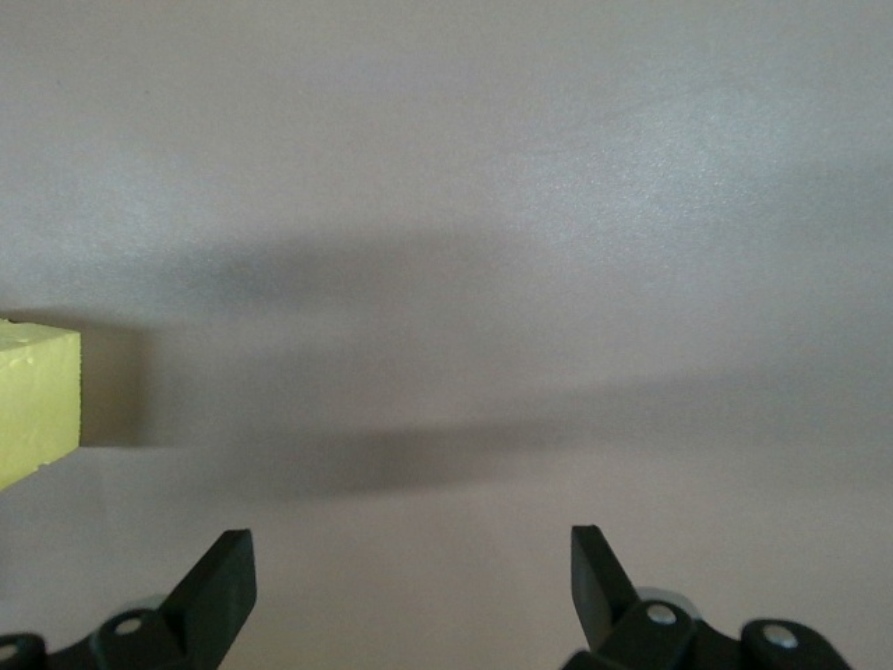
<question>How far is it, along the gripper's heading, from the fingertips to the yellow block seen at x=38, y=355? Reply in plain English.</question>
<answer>The gripper's remaining advance to be level with the yellow block seen at x=38, y=355 is 7.0 centimeters.</answer>
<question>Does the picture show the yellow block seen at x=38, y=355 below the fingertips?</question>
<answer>No.</answer>
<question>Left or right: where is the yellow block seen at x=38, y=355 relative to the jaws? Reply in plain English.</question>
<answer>To line up with the yellow block seen at x=38, y=355, the gripper must shift left.</answer>
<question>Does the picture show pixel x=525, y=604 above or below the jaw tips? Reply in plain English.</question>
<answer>Pixel x=525, y=604 appears below the jaw tips in the picture.</answer>
